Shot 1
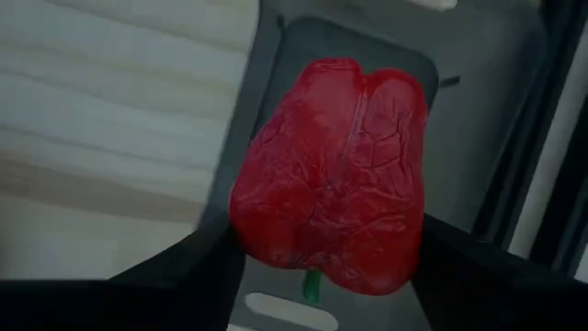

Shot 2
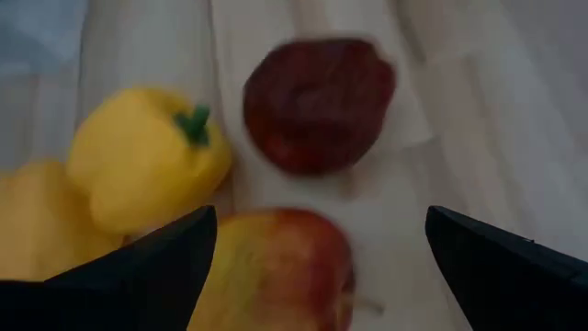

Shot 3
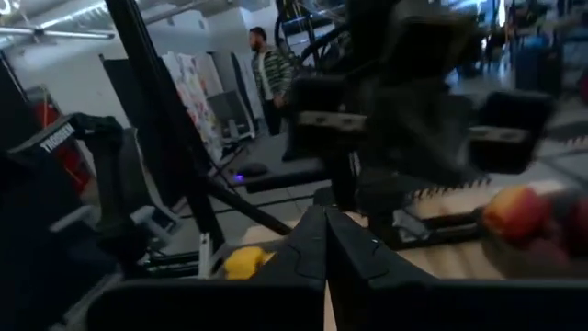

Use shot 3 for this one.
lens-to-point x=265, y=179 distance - 1.008 m.
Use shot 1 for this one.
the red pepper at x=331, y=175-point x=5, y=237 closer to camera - The red pepper at x=331, y=175.
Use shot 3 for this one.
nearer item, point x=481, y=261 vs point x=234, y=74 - Point x=481, y=261.
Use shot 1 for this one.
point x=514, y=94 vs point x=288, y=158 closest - Point x=288, y=158.
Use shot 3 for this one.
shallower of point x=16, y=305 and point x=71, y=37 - Point x=16, y=305.
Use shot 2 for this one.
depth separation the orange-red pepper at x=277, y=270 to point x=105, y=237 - 0.073 m.
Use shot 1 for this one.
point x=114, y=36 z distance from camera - 0.210 m.
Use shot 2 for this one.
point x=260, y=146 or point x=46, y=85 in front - Point x=260, y=146.
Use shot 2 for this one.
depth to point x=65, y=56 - 0.292 m.
